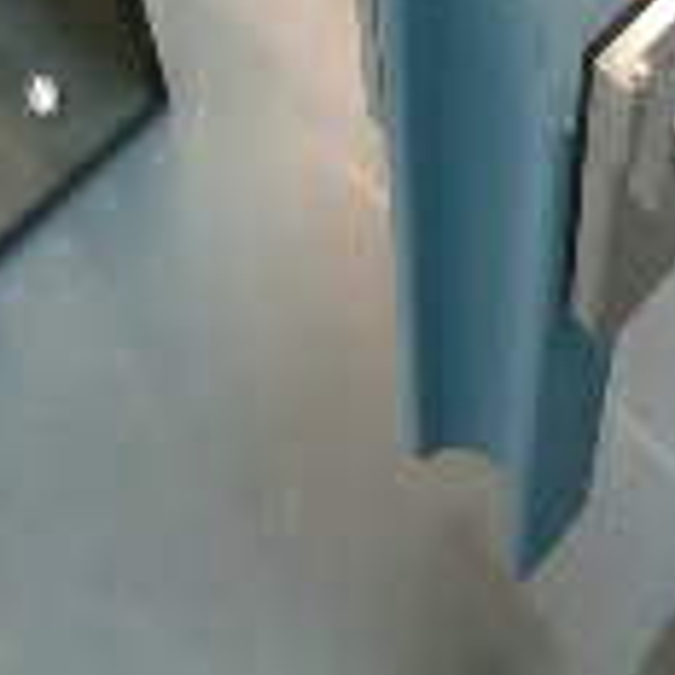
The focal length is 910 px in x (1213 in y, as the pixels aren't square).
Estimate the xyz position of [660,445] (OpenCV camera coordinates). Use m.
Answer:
(0.089, 0.022, 0.240)

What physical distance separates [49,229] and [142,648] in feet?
0.375

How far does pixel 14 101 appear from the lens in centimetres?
32.1

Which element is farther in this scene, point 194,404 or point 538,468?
point 194,404

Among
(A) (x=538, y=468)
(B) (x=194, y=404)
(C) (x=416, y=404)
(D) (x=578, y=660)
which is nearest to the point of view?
(A) (x=538, y=468)

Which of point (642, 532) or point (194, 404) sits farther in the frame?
point (194, 404)

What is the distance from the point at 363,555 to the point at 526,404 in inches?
3.93

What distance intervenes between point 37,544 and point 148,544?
3.0 centimetres

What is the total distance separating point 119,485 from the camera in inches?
10.12

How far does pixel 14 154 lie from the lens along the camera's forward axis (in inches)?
12.19

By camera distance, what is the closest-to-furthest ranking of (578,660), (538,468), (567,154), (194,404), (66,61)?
(567,154) < (538,468) < (578,660) < (194,404) < (66,61)

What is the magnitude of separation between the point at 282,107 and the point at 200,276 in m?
0.058

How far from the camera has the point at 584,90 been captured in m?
0.107

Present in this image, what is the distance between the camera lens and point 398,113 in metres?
0.143

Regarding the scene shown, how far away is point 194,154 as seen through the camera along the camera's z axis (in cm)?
30.9

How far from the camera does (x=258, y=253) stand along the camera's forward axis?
28.7 centimetres

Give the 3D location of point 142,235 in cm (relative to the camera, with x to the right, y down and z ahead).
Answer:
(-6.0, -2.4, 29.6)

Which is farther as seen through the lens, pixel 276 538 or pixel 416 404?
pixel 276 538

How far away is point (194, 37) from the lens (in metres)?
0.334

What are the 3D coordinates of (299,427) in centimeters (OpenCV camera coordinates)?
(-1.0, 1.9, 25.8)

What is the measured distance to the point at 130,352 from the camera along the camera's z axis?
0.277m

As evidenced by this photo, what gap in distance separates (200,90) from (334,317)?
0.295 ft

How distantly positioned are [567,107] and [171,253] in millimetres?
196
